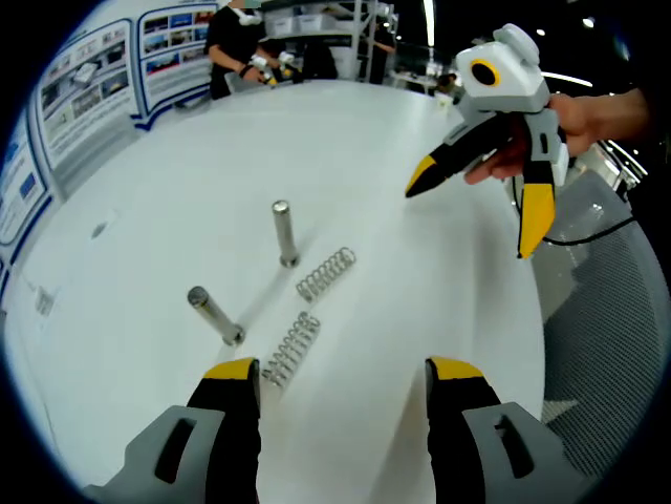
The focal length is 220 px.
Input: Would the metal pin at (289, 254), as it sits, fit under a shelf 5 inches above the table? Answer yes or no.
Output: Yes.
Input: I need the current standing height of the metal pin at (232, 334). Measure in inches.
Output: 2.3 inches.
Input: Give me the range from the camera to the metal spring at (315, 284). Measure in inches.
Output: 6.6 inches.
